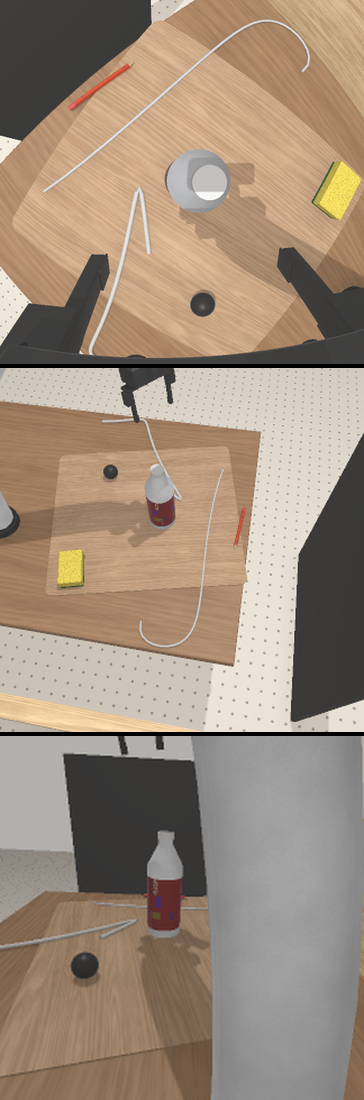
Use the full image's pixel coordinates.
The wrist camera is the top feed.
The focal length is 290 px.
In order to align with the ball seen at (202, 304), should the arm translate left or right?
right
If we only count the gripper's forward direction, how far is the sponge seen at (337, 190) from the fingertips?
29.7 cm
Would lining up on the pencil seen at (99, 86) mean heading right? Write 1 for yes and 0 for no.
0
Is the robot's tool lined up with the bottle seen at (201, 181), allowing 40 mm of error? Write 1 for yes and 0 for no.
1
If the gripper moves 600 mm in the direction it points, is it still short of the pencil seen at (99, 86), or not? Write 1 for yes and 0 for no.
0
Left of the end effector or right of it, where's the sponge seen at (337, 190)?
right
